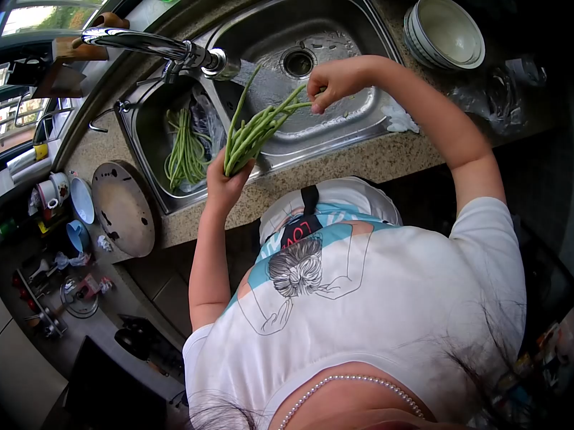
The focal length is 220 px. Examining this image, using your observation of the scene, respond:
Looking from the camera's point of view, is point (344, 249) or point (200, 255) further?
point (200, 255)

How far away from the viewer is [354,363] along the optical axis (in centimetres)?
15.3

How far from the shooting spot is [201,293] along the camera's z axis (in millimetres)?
363

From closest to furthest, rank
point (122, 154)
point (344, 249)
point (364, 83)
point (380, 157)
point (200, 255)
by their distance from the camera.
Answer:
point (344, 249)
point (364, 83)
point (200, 255)
point (380, 157)
point (122, 154)

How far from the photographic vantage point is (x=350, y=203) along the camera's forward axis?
1.221ft

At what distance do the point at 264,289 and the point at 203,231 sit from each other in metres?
0.201

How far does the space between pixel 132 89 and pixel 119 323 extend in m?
1.475

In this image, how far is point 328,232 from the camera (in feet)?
0.771

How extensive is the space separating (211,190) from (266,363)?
0.278 meters

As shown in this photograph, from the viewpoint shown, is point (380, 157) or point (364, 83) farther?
point (380, 157)

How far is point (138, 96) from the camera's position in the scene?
501 millimetres

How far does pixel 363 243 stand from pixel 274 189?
0.354 m

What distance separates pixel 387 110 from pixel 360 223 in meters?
0.346

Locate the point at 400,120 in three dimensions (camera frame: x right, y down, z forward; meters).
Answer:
(0.250, -0.204, 0.407)

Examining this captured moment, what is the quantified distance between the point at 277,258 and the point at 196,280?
0.695ft

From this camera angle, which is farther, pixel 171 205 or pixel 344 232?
pixel 171 205

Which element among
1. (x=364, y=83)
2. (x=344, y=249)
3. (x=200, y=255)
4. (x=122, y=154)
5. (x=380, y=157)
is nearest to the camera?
(x=344, y=249)

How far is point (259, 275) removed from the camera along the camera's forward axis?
0.236m

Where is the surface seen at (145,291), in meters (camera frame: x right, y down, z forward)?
(-0.804, 0.445, 1.024)

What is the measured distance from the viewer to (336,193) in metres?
0.389

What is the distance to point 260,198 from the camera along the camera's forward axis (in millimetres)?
547

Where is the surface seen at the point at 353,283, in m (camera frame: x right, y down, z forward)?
(0.063, 0.064, 0.195)

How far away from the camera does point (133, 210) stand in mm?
586
